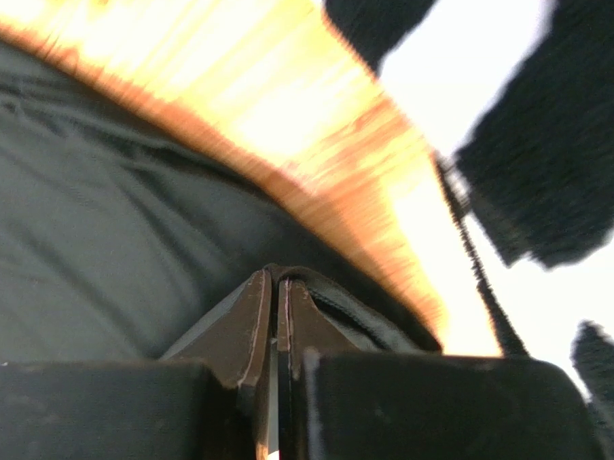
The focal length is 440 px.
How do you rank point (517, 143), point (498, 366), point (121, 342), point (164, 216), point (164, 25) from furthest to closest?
1. point (121, 342)
2. point (164, 216)
3. point (164, 25)
4. point (517, 143)
5. point (498, 366)

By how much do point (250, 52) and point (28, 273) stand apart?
19.8cm

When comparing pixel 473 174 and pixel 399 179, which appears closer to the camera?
pixel 473 174

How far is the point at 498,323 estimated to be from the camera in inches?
7.93

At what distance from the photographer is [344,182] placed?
0.20m

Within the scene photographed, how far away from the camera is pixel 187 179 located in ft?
0.69

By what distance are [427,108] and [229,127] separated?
128 mm

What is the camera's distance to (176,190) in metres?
0.21

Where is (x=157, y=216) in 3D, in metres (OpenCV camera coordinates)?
(-0.079, -0.007, 0.224)

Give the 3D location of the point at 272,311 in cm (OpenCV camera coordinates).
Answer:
(-0.9, 2.0, 10.9)

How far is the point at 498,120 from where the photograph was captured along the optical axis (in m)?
0.08

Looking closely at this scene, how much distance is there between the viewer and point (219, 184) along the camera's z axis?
8.18 inches

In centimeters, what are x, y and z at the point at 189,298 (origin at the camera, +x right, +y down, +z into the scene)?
(-6.5, 3.8, 23.7)

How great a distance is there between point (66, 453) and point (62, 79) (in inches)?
8.89

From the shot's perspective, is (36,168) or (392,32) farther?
(36,168)

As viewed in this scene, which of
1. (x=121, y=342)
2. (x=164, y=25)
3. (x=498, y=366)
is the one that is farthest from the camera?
(x=121, y=342)

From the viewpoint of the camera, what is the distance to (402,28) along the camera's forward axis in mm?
84

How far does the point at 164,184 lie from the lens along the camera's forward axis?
21.6cm

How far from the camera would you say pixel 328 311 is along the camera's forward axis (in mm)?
212

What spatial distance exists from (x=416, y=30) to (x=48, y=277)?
0.852ft

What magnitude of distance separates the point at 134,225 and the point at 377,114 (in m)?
0.14

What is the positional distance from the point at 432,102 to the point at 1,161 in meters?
0.25
